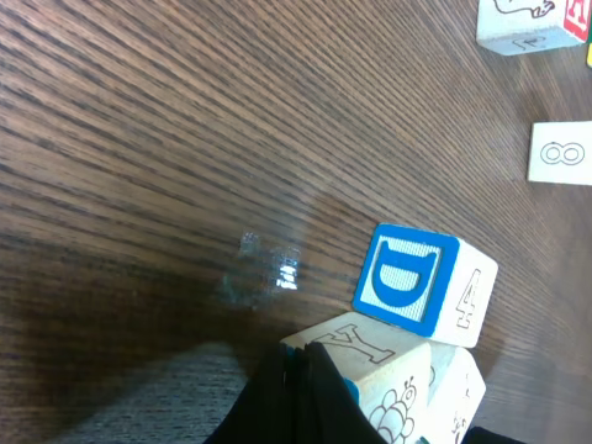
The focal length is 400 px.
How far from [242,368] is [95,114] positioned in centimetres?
7.0

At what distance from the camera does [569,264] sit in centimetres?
28.7

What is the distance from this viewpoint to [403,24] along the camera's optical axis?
12.6 cm

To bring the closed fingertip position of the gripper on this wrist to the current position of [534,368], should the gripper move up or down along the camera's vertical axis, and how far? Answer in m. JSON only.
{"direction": "down", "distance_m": 0.067}

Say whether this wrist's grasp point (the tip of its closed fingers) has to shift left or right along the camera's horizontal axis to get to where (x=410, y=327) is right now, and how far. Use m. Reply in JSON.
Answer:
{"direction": "right", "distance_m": 0.032}

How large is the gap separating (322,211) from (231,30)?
0.052 meters

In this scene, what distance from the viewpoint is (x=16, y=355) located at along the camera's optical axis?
7.1cm

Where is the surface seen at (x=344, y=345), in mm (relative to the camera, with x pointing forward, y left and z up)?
(106, -13, -33)

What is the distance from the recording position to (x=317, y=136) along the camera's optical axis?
4.29 inches

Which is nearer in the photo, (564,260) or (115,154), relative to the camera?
(115,154)

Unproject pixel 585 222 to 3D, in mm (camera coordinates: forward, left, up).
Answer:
(299, -219, 0)

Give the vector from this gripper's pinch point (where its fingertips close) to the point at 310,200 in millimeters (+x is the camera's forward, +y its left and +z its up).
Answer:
(16, -4, 40)

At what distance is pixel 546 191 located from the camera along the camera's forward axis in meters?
0.233

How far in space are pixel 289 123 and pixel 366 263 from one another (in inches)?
2.08

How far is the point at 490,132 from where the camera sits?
175mm

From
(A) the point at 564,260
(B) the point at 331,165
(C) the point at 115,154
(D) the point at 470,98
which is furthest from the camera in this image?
(A) the point at 564,260

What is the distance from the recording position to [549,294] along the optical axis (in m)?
0.267

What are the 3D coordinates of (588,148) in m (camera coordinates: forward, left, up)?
(0.189, -0.140, 0.035)

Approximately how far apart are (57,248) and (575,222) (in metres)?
0.321

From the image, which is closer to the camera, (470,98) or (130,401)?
(130,401)

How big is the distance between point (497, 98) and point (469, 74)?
0.091ft

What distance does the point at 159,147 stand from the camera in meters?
0.082

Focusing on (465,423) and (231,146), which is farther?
(465,423)

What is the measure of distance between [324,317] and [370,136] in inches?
2.26

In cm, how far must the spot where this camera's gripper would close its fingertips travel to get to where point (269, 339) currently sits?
1.6

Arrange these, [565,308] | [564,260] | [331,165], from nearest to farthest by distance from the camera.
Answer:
[331,165] → [564,260] → [565,308]

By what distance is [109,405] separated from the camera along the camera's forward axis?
83 mm
